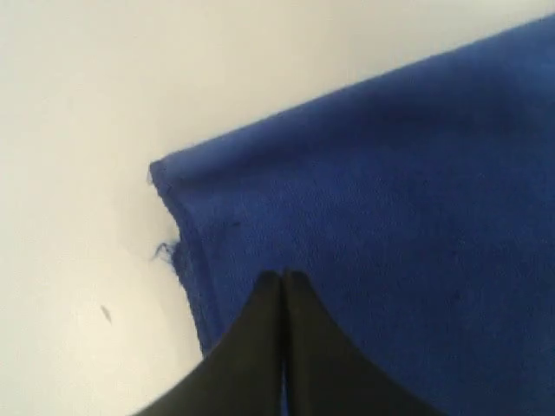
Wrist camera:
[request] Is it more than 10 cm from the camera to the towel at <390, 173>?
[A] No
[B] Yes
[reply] B
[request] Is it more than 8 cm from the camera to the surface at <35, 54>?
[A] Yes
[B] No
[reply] A
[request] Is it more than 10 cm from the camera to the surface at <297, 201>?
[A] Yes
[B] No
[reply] A
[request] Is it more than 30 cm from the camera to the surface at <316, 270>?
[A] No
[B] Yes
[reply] A
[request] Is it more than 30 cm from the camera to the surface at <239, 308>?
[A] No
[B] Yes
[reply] A
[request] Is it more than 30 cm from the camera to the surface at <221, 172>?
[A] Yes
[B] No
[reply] B
